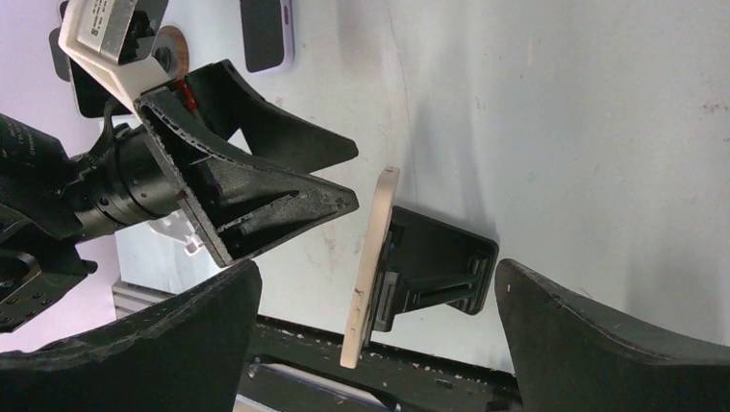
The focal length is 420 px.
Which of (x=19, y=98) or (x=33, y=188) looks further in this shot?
(x=19, y=98)

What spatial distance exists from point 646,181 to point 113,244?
0.902 metres

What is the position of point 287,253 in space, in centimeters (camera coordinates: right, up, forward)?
(-9.4, -5.8, 50.7)

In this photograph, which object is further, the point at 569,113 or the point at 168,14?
the point at 168,14

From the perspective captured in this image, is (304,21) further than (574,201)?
Yes

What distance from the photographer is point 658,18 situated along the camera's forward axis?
26.1cm

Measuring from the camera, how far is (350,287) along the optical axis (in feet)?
1.479

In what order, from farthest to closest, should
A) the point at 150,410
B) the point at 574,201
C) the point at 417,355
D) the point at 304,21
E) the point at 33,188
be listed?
the point at 304,21, the point at 417,355, the point at 574,201, the point at 33,188, the point at 150,410

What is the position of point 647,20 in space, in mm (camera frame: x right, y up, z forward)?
(184, 121, 264)

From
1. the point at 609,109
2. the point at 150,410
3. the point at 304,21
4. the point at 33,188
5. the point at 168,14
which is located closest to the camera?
the point at 150,410

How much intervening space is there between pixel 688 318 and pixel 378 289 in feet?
0.690

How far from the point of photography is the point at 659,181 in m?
0.270

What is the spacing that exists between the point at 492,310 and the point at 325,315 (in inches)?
8.07

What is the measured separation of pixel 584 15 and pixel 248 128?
25.5cm

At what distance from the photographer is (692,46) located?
25.1cm

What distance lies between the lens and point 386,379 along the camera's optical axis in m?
0.435

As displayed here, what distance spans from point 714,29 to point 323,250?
37.6 cm

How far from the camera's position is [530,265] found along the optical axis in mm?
329

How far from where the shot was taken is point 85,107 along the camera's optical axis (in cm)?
53.4

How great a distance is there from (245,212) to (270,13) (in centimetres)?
31.1

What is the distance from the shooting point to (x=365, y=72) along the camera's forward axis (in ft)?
1.328

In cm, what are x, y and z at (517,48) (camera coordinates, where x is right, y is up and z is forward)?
(11.8, 12.1, 31.6)

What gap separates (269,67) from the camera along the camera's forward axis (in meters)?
0.470
